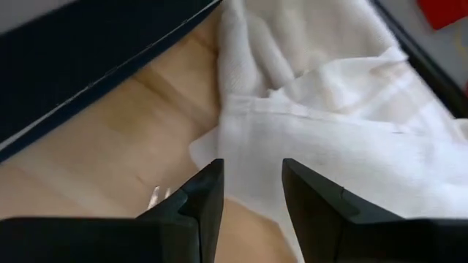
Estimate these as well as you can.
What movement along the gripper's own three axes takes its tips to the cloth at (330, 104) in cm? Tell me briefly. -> Move 5.0 cm to the right, 1.9 cm up and 4.8 cm forward.
